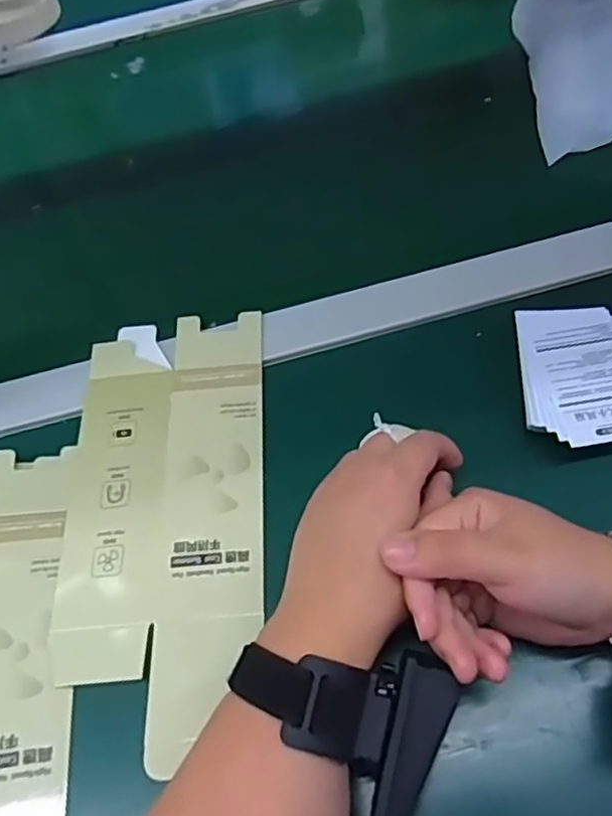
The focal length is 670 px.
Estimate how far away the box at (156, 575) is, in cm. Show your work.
Edge pixels: (178, 319), (178, 767)
True size ≈ 27.0 cm
Size in pixels = 767 − 319 = 448 px
Depth = focal length × true size ÷ size in pixels = 670 × 27.0 ÷ 448 = 40.4 cm
